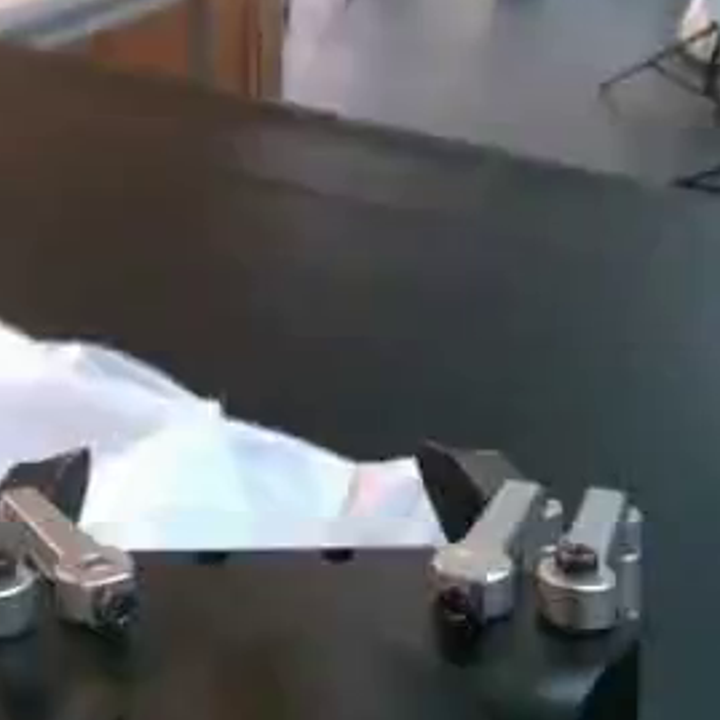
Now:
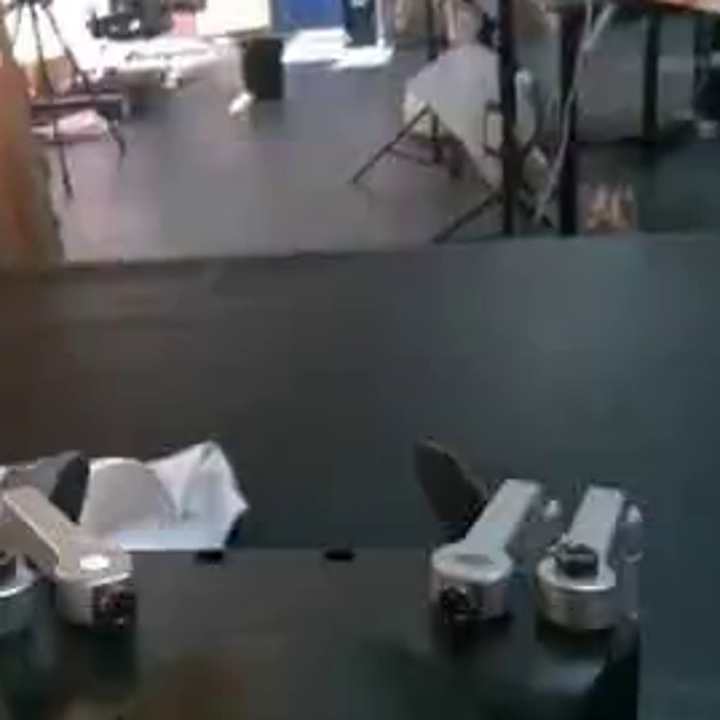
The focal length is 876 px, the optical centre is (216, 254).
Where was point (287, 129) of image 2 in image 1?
[539, 13]
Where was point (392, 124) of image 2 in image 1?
[662, 36]
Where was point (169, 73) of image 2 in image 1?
out of view
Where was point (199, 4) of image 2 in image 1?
out of view
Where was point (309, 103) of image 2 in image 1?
out of view
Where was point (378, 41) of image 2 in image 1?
out of view
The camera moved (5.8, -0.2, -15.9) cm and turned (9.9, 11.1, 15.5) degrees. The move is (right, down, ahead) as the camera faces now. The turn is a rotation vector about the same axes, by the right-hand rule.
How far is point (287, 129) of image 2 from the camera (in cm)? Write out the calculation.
Same point in image 1: (539, 13)
Lens distortion: small
Without the rotation = (539, 13) rotated by (-9.9, -11.1, -15.5) degrees = (301, 127)
Disparity in x = 301 - 287 = 14 px
Pixels from centre = 301 - 216 = 85 px
Depth = (focal length * move right - pixels from centre * move ahead) / disparity = (876 * 5.8 - 85 * (-15.9)) / 14 = (5080.8 - (-1351.5)) / 14 = 6432.3 / 14 = 459.4 cm
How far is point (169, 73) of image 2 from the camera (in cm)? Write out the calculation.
Same point in image 1: out of view, so can't triangulate
Estimated depth ~ 633.3 cm
